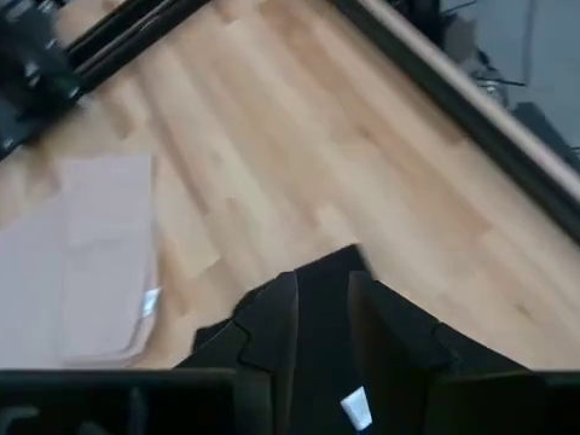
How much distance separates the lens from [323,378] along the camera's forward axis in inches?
11.80

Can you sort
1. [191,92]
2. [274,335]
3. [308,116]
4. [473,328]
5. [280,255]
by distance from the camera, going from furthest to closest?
[191,92] > [308,116] > [280,255] > [473,328] > [274,335]

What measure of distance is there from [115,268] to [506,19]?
4.768 feet

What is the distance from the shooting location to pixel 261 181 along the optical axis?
400 mm

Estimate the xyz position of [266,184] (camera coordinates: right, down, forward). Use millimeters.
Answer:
(-24, -33, 398)

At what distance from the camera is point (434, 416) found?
6.2 centimetres

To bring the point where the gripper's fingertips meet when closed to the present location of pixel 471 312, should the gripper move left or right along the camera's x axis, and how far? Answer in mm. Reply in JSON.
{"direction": "right", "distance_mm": 134}

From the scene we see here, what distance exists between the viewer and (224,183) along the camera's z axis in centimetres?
41.2

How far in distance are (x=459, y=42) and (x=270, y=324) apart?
130.0 centimetres

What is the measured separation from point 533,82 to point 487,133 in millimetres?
1092

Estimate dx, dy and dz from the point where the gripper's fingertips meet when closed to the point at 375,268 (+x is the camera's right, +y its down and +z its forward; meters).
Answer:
(0.063, 0.025, 0.232)

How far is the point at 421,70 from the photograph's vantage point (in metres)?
0.376

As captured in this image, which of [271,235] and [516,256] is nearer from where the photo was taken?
[516,256]

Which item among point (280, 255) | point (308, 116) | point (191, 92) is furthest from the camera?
point (191, 92)

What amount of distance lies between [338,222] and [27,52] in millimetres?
433

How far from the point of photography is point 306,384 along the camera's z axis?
11.84 inches

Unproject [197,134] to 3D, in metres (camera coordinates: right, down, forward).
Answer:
(-0.104, -0.093, 0.442)

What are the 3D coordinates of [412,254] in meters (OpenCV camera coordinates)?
(0.105, 0.032, 0.336)

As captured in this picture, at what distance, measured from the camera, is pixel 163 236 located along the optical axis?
1.354 ft

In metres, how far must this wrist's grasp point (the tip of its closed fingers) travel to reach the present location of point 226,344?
0.049

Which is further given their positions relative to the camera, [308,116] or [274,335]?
[308,116]

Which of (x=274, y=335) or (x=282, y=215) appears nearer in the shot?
(x=274, y=335)

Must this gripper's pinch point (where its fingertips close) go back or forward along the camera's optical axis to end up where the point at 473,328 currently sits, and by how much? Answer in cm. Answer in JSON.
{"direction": "forward", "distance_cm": 19.7}

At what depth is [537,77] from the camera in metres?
1.202

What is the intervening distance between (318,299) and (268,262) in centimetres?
6.9

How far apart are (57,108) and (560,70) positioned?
1359 millimetres

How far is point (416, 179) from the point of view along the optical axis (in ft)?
1.165
